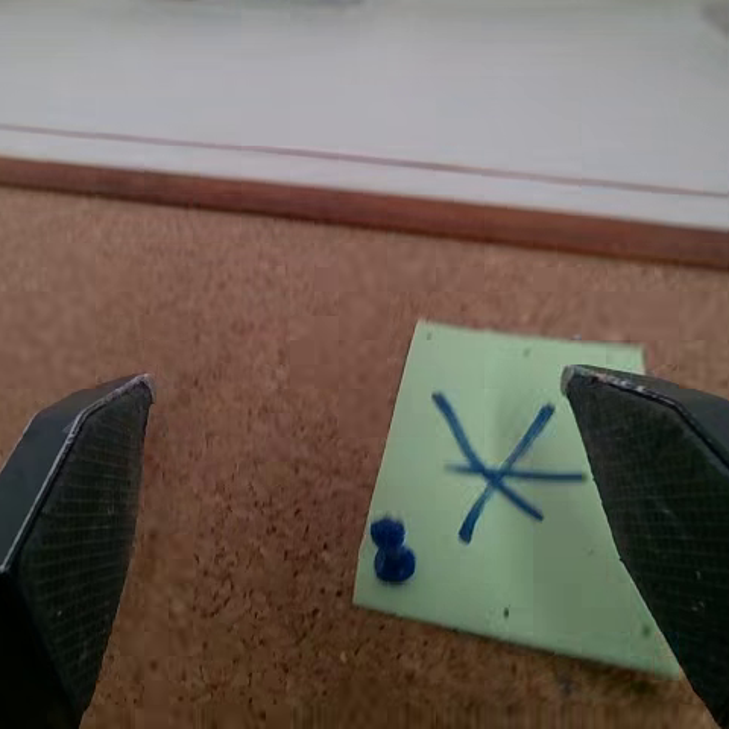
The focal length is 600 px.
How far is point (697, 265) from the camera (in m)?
0.17
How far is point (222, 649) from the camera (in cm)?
10.5
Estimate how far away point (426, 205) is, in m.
0.19
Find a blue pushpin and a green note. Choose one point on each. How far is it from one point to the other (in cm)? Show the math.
Blue pushpin: pixel (392, 552), depth ≈ 11.2 cm
Green note: pixel (518, 503), depth ≈ 12.0 cm
Offset across the image ≈ 2.8 cm
Depth offset = 12.0 - 11.2 = 0.8 cm
Distance = √(offset across the image² + depth offset²) = √(2.8² + 0.8²) = 2.9 cm
